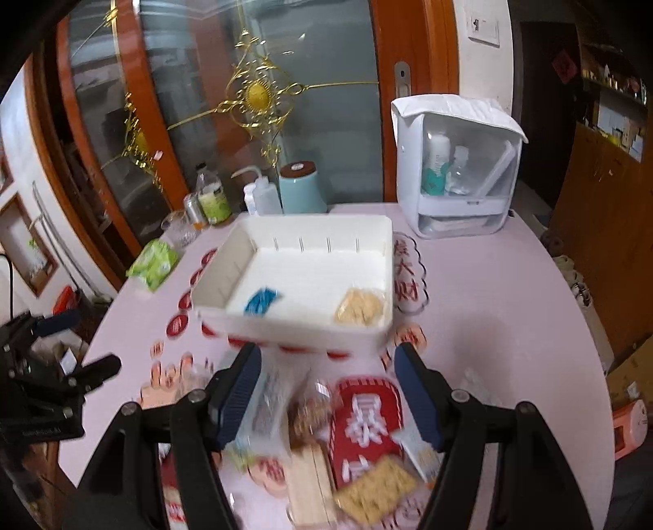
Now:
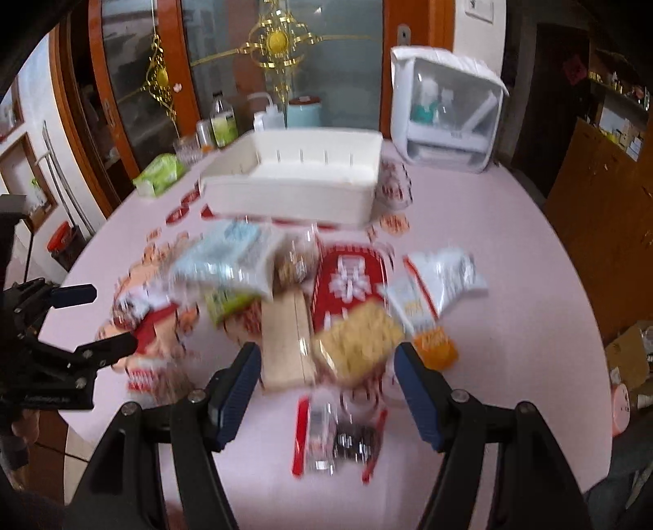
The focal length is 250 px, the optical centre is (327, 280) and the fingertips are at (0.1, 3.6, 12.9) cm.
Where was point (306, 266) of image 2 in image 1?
[320, 417]
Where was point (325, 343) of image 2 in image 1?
[345, 501]
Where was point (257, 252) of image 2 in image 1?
[269, 414]
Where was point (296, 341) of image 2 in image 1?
[318, 492]
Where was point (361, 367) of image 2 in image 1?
[378, 515]
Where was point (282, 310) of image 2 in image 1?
[302, 465]
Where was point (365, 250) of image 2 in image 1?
[380, 382]
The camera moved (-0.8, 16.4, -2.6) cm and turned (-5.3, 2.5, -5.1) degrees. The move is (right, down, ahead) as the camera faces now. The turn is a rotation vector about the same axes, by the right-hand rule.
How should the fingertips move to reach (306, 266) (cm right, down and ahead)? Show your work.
In image 1: (320, 417)
Lens distortion: too large to triangulate
Depth ≈ 31.2 cm
Right of the camera = (x - centre x) × depth / focal length = (306 - 327) × 31.2 / 250 = -2.6 cm
Down from the camera = (y - centre y) × depth / focal length = (266 - 280) × 31.2 / 250 = -1.7 cm
From the fingertips = (right, down, depth) - fingertips = (-2.6, -1.7, 31.2) - (0.1, 3.6, 12.9) = (-2.7, -5.3, 18.3) cm
Would closing now pinch that exact spot? no
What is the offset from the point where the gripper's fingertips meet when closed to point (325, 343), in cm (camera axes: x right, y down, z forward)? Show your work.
In image 1: (345, 501)
Lens distortion: too large to triangulate
Depth ≈ 23.9 cm
Right of the camera = (x - centre x) × depth / focal length = (325 - 327) × 23.9 / 250 = -0.2 cm
Down from the camera = (y - centre y) × depth / focal length = (343 - 280) × 23.9 / 250 = 6.0 cm
From the fingertips = (right, down, depth) - fingertips = (-0.2, 6.0, 23.9) - (0.1, 3.6, 12.9) = (-0.3, 2.4, 11.0) cm
Would closing now pinch that exact spot? no
